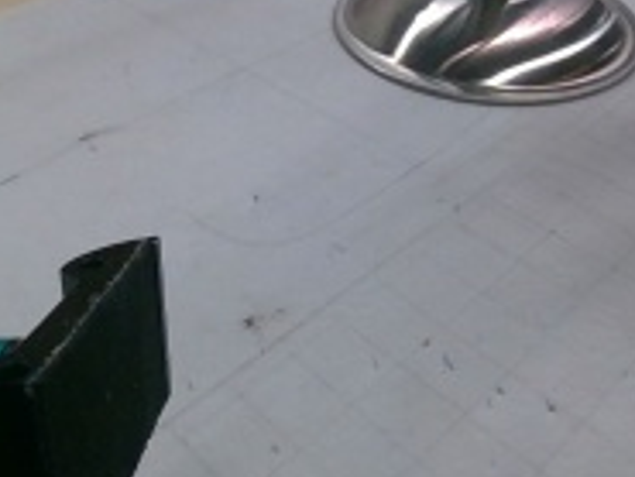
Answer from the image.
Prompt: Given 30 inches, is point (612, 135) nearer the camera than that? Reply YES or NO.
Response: YES

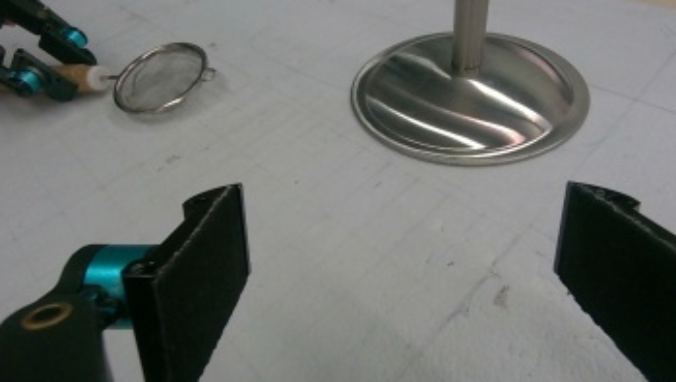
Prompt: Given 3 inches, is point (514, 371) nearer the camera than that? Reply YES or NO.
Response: NO

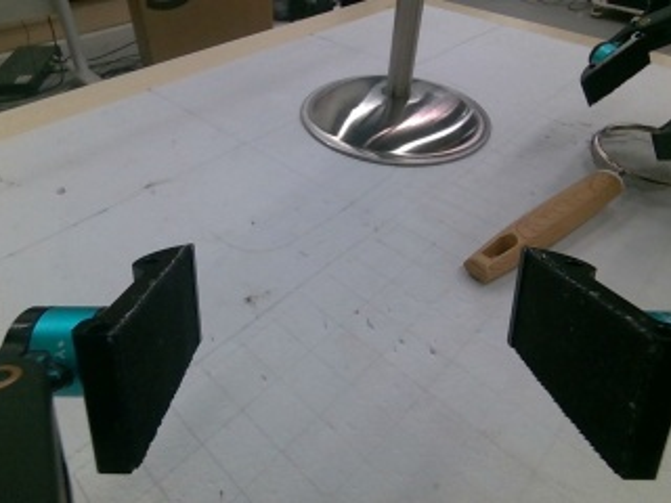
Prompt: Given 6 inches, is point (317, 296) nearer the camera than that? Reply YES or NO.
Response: NO

